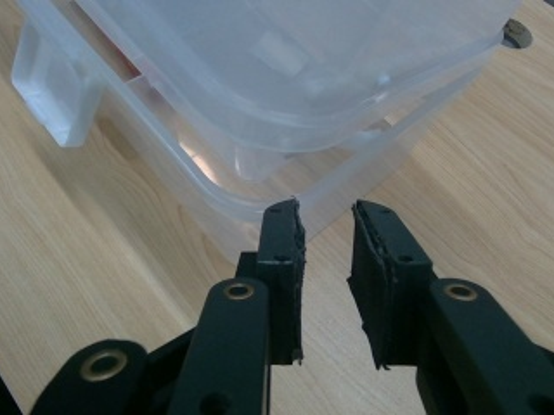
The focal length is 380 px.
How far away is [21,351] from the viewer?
0.712 ft

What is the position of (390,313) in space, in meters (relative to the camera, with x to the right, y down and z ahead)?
(0.022, 0.021, 0.073)

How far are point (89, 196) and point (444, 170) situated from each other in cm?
26.6

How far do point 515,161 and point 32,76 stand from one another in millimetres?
359

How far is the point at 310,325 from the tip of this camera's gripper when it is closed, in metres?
0.141

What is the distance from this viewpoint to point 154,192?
26.8cm

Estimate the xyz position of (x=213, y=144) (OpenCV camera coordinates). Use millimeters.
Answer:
(-47, -48, 287)

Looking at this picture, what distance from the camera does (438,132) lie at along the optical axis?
12.34 inches

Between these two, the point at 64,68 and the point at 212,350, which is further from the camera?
the point at 64,68

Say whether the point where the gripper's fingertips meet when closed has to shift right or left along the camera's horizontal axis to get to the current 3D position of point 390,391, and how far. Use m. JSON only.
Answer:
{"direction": "right", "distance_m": 0.054}

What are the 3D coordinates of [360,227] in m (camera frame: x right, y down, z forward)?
(0.021, 0.005, 0.091)

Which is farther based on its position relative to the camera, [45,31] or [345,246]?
[345,246]

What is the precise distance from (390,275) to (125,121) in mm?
267

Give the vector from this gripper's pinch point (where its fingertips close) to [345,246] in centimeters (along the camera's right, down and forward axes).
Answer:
(3.4, 2.1, 14.9)

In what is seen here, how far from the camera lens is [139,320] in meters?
0.229

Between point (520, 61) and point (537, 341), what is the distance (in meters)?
0.276

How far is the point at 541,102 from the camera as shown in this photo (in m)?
0.340

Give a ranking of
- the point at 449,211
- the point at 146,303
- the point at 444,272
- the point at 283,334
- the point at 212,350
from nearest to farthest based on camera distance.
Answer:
the point at 212,350 → the point at 283,334 → the point at 146,303 → the point at 444,272 → the point at 449,211

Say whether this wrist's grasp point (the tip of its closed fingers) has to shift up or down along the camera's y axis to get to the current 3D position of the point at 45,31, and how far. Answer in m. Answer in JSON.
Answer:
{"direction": "up", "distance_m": 0.099}

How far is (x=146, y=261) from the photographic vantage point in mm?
246

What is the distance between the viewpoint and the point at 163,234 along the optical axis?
25.5cm

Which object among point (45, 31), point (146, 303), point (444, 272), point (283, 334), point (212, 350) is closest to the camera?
point (212, 350)

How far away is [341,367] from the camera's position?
225 millimetres

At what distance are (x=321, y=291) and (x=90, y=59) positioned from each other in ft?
0.609

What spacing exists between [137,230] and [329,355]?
0.148 meters

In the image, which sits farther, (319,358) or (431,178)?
(431,178)

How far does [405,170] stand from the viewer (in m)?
0.293
